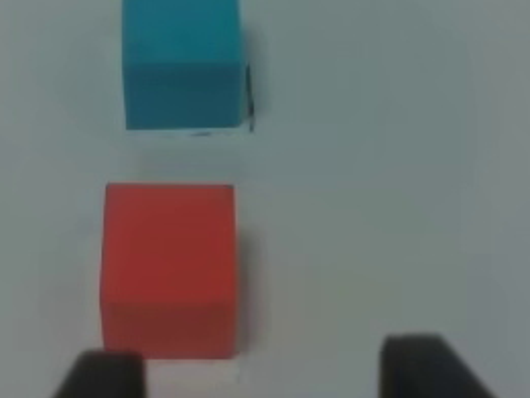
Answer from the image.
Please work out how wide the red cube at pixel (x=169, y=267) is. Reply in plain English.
Around 0.041 m across.
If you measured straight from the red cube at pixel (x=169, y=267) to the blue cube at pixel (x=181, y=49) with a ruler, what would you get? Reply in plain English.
That's roughly 0.083 m.
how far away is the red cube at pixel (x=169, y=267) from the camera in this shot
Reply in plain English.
It's roughly 0.364 m from the lens.
